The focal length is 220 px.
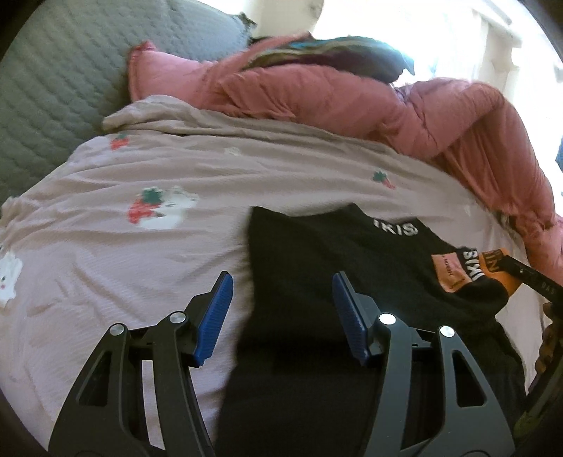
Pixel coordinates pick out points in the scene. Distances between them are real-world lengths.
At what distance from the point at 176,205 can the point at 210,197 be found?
0.161ft

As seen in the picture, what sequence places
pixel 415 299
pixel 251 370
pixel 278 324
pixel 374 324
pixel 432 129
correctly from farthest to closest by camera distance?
pixel 432 129 → pixel 415 299 → pixel 278 324 → pixel 251 370 → pixel 374 324

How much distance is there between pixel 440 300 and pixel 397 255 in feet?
0.282

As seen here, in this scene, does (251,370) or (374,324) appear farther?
(251,370)

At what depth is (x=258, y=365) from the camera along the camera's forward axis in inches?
5.48

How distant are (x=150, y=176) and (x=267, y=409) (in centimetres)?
33.2

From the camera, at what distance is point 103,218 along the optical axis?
0.704ft

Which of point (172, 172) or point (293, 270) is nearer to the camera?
point (293, 270)

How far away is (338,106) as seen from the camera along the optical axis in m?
0.447

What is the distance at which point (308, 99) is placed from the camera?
0.435 meters

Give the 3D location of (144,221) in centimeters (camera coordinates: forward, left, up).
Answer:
(23.0, 16.9, 0.3)

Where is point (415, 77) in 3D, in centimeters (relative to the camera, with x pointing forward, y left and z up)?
(45.4, -41.1, 45.1)

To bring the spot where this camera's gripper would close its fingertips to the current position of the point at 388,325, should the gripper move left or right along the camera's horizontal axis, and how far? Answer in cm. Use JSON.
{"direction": "right", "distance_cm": 4.0}

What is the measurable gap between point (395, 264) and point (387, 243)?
37 mm

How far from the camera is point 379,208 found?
33.8 centimetres

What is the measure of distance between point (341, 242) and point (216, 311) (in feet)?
0.638

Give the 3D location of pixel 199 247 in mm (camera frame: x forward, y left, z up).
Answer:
(221, 88, -25)

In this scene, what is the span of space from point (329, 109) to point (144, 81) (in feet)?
1.729

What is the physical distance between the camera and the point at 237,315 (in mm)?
174

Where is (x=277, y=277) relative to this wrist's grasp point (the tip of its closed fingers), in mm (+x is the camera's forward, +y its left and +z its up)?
(66, 3, -14)

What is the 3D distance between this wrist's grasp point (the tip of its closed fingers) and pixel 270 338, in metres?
0.057

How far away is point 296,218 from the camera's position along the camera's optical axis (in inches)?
11.01

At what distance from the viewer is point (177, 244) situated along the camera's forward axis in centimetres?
21.7

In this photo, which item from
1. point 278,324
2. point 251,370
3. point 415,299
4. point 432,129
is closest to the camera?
point 251,370

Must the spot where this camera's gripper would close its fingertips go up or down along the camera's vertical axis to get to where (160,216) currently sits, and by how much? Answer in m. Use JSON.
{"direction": "up", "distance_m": 0.045}

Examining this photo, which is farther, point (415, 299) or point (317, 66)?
point (317, 66)

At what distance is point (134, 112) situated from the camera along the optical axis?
1.242 feet
